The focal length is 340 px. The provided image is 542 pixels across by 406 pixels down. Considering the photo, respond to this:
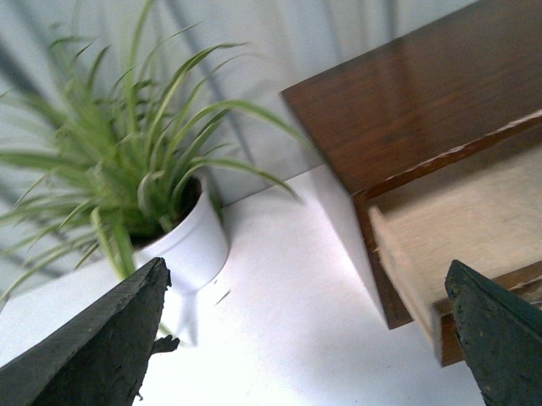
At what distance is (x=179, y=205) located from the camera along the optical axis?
0.51 m

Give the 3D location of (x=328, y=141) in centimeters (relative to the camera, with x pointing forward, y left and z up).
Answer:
(33.4, -5.7, 6.6)

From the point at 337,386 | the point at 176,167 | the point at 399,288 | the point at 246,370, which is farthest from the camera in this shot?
the point at 176,167

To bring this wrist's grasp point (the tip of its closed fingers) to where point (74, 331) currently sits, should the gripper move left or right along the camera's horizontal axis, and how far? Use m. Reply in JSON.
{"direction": "left", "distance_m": 0.048}

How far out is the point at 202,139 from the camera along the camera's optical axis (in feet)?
1.59

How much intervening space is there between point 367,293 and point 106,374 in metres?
0.41

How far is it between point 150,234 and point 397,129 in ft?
1.18

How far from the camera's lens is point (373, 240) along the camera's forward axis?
0.29 metres

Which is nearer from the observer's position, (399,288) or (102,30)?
(399,288)

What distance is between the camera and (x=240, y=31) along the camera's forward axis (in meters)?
0.48

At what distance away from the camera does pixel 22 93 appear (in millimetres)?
464

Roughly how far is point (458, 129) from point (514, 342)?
23.9cm

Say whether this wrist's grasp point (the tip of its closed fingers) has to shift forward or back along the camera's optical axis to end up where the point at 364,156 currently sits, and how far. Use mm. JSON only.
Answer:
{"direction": "forward", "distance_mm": 192}

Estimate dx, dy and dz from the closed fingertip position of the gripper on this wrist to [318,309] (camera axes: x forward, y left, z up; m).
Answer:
(0.346, -0.054, -0.114)

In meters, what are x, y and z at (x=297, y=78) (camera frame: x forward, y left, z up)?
(0.533, -0.043, 0.205)

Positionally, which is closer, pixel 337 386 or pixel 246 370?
pixel 337 386

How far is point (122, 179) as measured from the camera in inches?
16.83

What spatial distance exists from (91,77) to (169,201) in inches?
7.73

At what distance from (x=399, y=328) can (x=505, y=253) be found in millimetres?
151

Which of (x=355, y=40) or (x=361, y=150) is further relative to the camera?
(x=355, y=40)

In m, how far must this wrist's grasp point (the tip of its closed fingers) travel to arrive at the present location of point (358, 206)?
0.18

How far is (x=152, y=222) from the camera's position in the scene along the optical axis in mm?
477

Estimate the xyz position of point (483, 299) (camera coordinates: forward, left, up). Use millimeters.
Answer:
(82, -52, -22)

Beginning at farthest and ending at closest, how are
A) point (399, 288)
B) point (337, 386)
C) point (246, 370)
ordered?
point (246, 370), point (337, 386), point (399, 288)

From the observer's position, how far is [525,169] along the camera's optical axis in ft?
0.99

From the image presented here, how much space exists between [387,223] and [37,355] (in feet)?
0.85

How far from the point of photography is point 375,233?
0.933ft
